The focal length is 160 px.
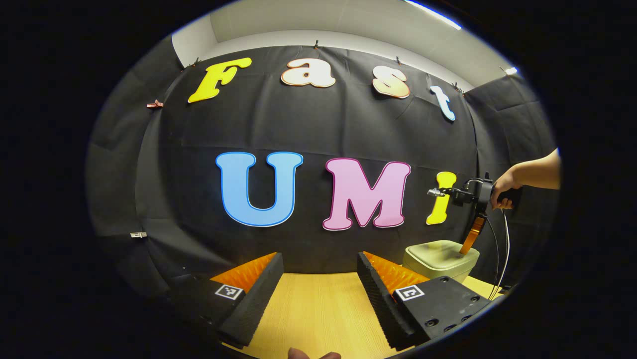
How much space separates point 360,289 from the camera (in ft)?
1.67

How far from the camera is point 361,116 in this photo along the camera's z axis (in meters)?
0.55

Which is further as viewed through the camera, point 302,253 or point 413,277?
point 302,253

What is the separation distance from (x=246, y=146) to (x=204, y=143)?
0.653 feet

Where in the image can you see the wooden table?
(318,309)

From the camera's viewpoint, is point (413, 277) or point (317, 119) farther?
point (317, 119)

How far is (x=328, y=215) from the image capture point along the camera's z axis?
1.816 feet

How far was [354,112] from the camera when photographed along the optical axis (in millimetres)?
552

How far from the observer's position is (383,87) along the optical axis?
57.9 centimetres

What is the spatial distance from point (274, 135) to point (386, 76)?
65.9 centimetres

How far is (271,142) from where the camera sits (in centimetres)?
53.2

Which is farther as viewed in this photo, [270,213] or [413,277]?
[270,213]

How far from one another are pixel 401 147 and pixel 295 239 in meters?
0.57

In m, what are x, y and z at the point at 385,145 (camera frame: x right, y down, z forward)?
(0.250, -0.158, 0.550)

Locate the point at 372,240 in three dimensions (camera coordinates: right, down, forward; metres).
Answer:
(0.219, 0.267, 0.582)

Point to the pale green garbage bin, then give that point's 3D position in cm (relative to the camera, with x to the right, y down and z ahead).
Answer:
(440, 258), at (31.8, 22.7, 28.1)

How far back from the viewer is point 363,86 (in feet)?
1.86

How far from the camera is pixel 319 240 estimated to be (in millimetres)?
572

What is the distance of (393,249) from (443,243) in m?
0.23
